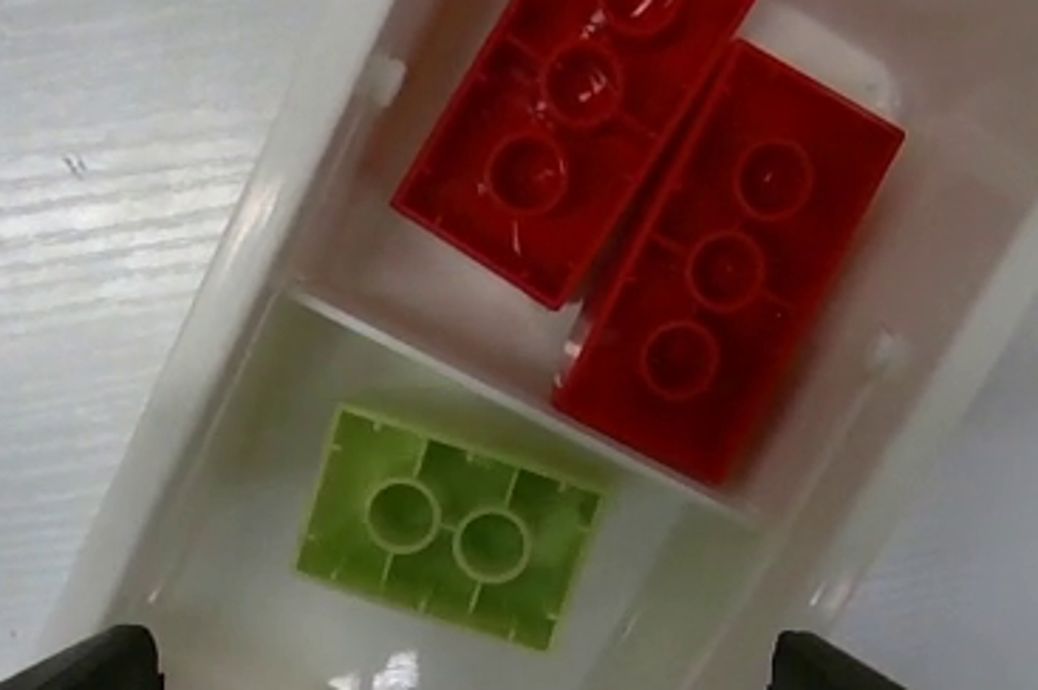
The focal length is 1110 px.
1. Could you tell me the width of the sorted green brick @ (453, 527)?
Close to 3.1 centimetres.
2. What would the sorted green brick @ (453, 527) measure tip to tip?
My estimate is 4.7 centimetres.
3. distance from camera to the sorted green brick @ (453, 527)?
The camera is 19.1 centimetres from the sorted green brick @ (453, 527).
